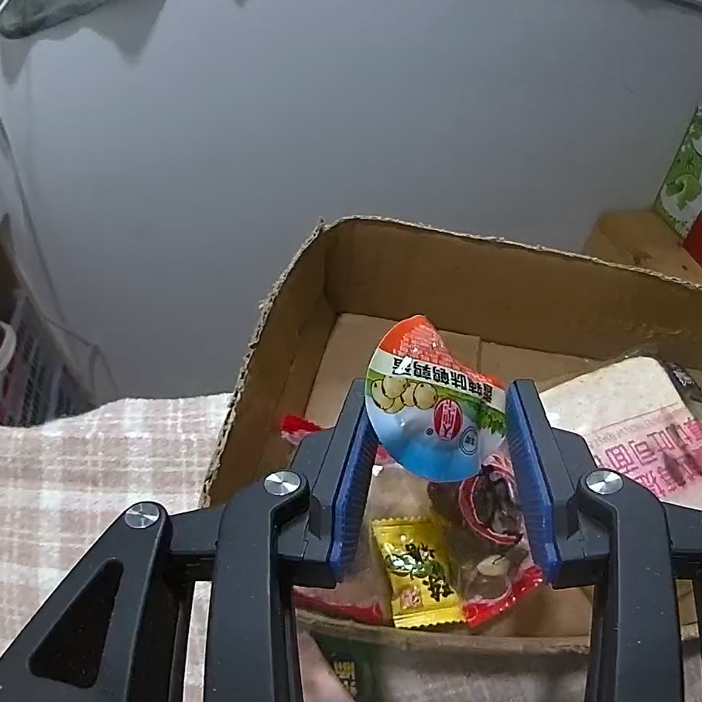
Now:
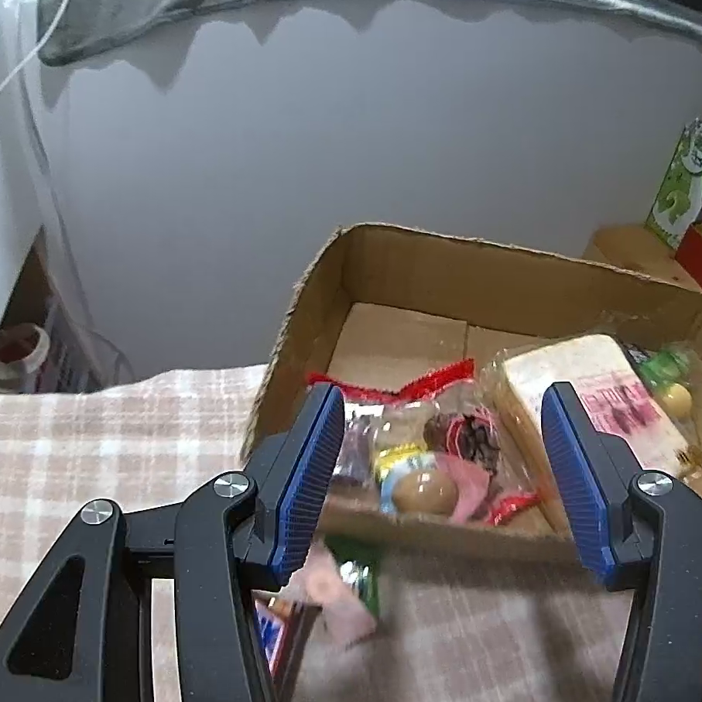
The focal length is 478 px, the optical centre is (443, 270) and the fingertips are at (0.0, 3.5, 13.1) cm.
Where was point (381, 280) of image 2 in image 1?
[374, 286]
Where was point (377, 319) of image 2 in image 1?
[369, 334]
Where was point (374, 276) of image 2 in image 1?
[365, 282]
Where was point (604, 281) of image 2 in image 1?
[643, 290]
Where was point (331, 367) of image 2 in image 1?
[312, 398]
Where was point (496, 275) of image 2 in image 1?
[515, 281]
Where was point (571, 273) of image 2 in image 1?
[606, 279]
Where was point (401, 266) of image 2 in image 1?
[398, 269]
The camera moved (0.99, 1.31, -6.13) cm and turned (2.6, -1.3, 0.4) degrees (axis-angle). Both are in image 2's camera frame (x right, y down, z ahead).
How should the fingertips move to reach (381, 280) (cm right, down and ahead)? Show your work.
Same point in image 1: (374, 286)
Lens distortion: small
Corrected for the turn = (374, 286) rotated by (-2.6, 1.3, -0.4) degrees = (385, 308)
Shift in y = 308 - 280 = 28 px
Pixels from centre = 308 - 270 = 38 px
Depth = (focal length · move down - pixels from centre · move ahead) / shift = (478 · 1.31 - 38 · (-6.13)) / 28 = (626.18 - (-232.94)) / 28 = 859.12 / 28 = 30.7 cm
Right of the camera = (x - centre x) · depth / focal length = (381 - 443) · 30.7 / 478 = -4.0 cm
Down from the camera = (y - centre y) · depth / focal length = (280 - 270) · 30.7 / 478 = 0.6 cm
From the fingertips = (right, down, depth) - fingertips = (-4.0, 0.6, 30.7) - (0.0, 3.5, 13.1) = (-4.0, -2.9, 17.6) cm
If I closed now, would that point be between the fingertips? no
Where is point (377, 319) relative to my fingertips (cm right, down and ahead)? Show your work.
Same point in image 1: (369, 334)
Lens distortion: small
Corrected for the turn = (369, 334) rotated by (-2.6, 1.3, -0.4) degrees = (380, 356)
Shift in y = 356 - 319 = 37 px
Pixels from centre = 356 - 270 = 86 px
Depth = (focal length · move down - pixels from centre · move ahead) / shift = (478 · 1.31 - 86 · (-6.13)) / 37 = (626.18 - (-527.18)) / 37 = 1153.36 / 37 = 31.2 cm
Right of the camera = (x - centre x) · depth / focal length = (377 - 443) · 31.2 / 478 = -4.3 cm
Down from the camera = (y - centre y) · depth / focal length = (319 - 270) · 31.2 / 478 = 3.2 cm
From the fingertips = (right, down, depth) - fingertips = (-4.3, 3.2, 31.2) - (0.0, 3.5, 13.1) = (-4.3, -0.3, 18.1) cm
If I closed now, would that point be between the fingertips? no
